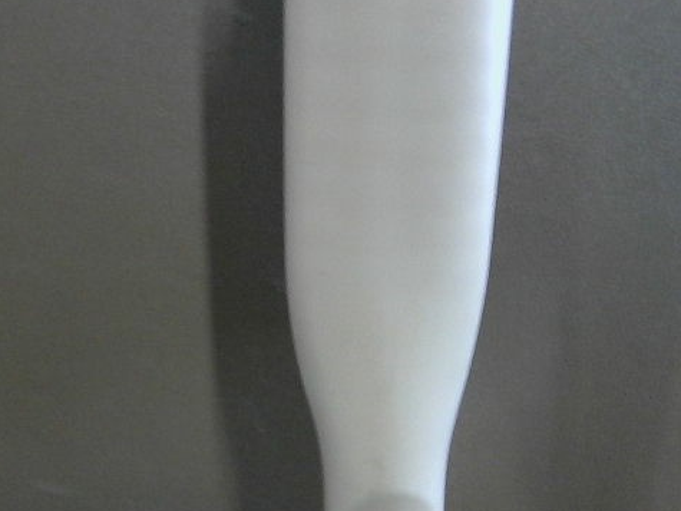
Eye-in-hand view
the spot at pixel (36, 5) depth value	172 millimeters
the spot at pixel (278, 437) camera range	192 millimeters
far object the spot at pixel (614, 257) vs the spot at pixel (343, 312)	the spot at pixel (614, 257)
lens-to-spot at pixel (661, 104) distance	186 millimeters
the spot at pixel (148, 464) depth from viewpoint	190 millimeters
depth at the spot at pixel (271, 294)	186 millimeters
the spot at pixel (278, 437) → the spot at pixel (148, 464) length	38 millimeters
